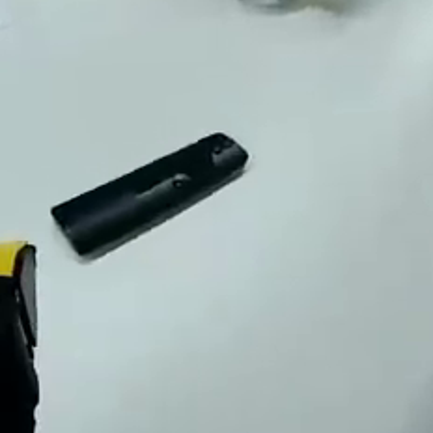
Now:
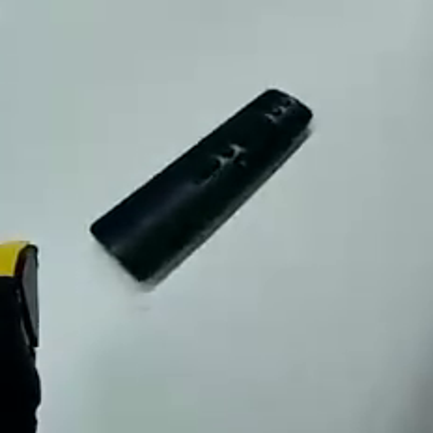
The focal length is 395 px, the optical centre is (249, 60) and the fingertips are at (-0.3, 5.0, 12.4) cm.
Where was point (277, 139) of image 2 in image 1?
[213, 172]
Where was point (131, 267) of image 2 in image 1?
[77, 245]
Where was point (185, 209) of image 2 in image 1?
[126, 211]
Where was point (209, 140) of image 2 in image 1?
[158, 163]
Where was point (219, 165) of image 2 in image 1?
[160, 183]
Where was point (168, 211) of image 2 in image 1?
[113, 209]
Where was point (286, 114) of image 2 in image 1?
[225, 154]
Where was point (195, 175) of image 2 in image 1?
[139, 187]
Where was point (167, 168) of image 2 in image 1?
[120, 178]
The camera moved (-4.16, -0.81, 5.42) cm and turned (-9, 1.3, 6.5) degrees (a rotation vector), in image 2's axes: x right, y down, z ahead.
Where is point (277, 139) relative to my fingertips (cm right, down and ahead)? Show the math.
Match in image 1: (213, 172)
Lens distortion: small
Corrected for the turn = (213, 172) rotated by (9, -1.3, -6.5) degrees = (214, 111)
Parallax in x = 214 - 277 = -63 px
Pixels from centre = 214 - 249 = -35 px
Depth = (focal length · move right - pixels from centre · move ahead) / parallax = (395 · (-4.16) - (-35) · 5.42) / (-63) = (-1643.2 - (-189.7)) / (-63) = -1453.5 / (-63) = 23.1 cm
Right of the camera = (x - centre x) · depth / focal length = (277 - 249) · 23.1 / 395 = 1.6 cm
Down from the camera = (y - centre y) · depth / focal length = (139 - 60) · 23.1 / 395 = 4.6 cm
Offset = (right, down, depth) - fingertips = (1.6, 4.6, 23.1) - (-0.3, 5.0, 12.4) = (1.9, -0.4, 10.7) cm
Is that point where the fingertips would close? no
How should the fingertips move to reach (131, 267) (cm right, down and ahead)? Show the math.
Match in image 1: (77, 245)
Lens distortion: too large to triangulate
Depth by eye ≈ 15.5 cm
Right of the camera ≈ -5.3 cm
Down from the camera ≈ 9.3 cm
Offset = (right, down, depth) - fingertips = (-5.3, 9.3, 15.5) - (-0.3, 5.0, 12.4) = (-5.0, 4.3, 3.1) cm
Is that point where the fingertips would close? no
